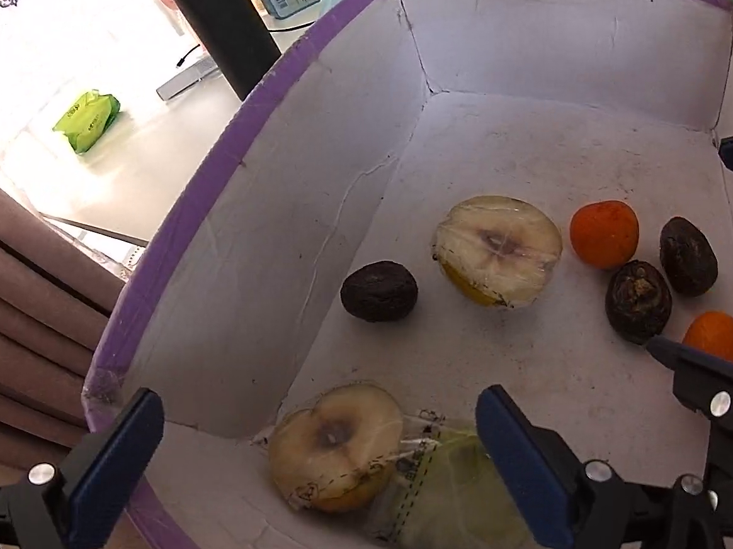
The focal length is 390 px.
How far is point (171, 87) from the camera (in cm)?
50.6
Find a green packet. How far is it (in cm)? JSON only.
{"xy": [93, 110], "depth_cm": 58.5}
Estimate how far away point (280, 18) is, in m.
0.539
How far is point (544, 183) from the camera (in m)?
0.205
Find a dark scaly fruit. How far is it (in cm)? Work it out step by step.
Pixel: (380, 292)
Endpoints: (340, 293), (417, 289)
Size in the image = √((417 - 340)² + (293 - 289)²) = 77 px
Actual size ≈ 4.0 cm
Distance = focal length × actual size / size in the image = 390 × 4.0 / 77 = 20.3 cm
